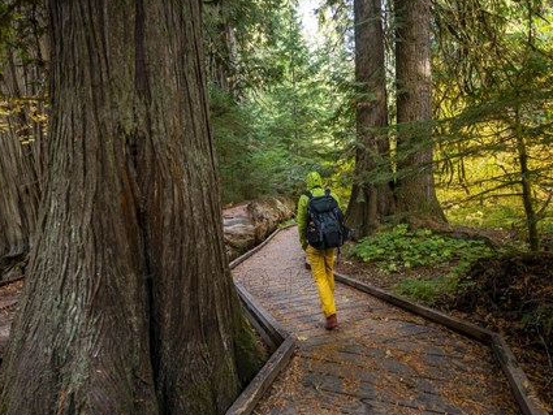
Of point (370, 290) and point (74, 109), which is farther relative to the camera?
point (370, 290)

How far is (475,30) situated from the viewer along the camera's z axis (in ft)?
27.2

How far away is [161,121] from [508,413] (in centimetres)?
339

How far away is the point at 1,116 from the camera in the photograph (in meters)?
5.20

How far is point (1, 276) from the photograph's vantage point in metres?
5.11

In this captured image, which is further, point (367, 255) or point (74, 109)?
point (367, 255)

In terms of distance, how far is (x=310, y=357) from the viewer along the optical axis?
11.3ft

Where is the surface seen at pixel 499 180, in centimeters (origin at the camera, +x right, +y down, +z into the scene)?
(252, -31, 389)

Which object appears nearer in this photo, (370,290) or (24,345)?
(24,345)

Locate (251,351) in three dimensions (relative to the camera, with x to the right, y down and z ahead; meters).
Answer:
(-0.25, 1.42, 3.26)

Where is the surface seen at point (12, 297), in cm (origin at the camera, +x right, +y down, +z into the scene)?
(-345, 117, 424)

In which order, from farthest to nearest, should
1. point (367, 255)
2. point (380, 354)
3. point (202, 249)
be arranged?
point (367, 255)
point (380, 354)
point (202, 249)

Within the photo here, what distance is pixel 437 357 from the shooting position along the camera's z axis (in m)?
3.31

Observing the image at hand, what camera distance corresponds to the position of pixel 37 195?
5.20 m

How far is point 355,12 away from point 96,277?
8.32 meters

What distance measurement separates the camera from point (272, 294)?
18.7 feet

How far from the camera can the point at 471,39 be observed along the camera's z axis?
27.3 feet

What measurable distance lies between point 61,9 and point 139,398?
302cm

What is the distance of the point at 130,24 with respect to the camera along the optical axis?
2.54 m

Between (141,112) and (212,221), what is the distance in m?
1.07

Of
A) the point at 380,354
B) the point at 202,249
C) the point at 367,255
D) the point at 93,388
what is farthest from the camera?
the point at 367,255

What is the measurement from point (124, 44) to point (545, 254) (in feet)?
15.4

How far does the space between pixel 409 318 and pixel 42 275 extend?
396 centimetres
